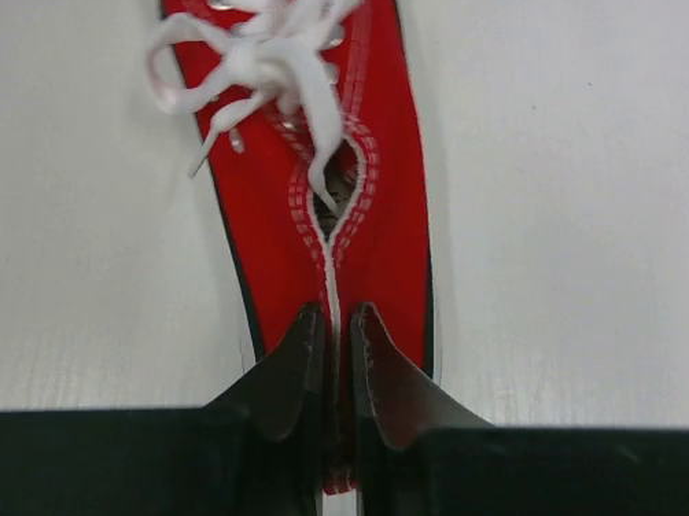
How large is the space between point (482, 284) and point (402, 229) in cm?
5.6

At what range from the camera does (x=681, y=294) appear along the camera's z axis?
0.659 ft

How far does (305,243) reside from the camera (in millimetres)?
144

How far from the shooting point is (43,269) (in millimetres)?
185

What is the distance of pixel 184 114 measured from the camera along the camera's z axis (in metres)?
0.205

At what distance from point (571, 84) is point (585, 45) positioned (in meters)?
0.022

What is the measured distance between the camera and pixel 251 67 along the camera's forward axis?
15.5 centimetres

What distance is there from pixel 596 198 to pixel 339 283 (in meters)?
0.125

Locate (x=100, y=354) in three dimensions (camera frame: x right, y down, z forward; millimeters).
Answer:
(-82, 32, 178)

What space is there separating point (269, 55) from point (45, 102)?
4.20 inches

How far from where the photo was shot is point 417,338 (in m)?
0.151

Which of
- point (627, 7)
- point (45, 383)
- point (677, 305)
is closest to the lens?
point (45, 383)

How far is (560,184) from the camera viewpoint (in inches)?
8.26

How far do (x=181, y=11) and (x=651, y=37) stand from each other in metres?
0.198

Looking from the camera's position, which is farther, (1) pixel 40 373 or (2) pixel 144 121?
(2) pixel 144 121

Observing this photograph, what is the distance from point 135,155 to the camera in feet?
0.653

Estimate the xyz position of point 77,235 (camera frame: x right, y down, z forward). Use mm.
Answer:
(-95, -8, 189)

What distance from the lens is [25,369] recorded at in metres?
0.175

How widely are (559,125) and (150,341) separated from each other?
0.582ft

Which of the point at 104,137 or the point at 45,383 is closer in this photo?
the point at 45,383

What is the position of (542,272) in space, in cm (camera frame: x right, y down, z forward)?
(7.3, 0.5, 19.9)

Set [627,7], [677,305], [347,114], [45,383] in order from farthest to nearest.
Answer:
[627,7] > [677,305] > [45,383] > [347,114]

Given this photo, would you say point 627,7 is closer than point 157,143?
No
